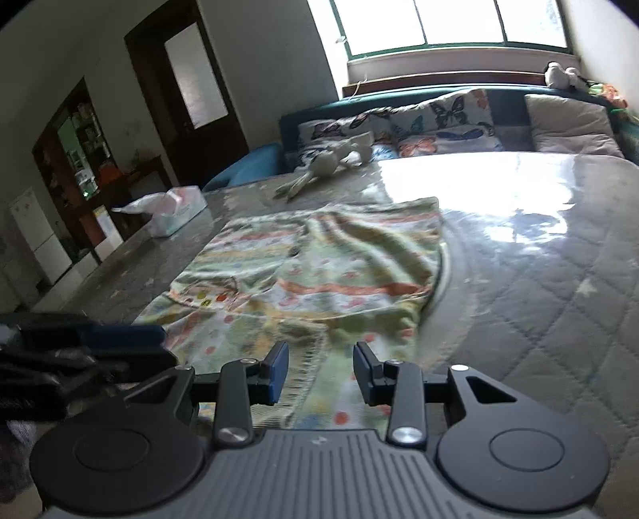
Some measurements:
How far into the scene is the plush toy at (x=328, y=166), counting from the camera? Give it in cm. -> 51.5cm or so.
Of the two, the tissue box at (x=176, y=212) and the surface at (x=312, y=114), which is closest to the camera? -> The tissue box at (x=176, y=212), by the look of it.
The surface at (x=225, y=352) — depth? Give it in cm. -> Looks like 21.3cm.
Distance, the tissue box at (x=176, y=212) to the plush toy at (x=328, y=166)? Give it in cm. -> That's roughly 31.1cm.
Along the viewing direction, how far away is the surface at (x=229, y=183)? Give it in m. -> Estimated at 1.307m.
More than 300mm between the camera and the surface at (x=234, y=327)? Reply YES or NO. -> NO
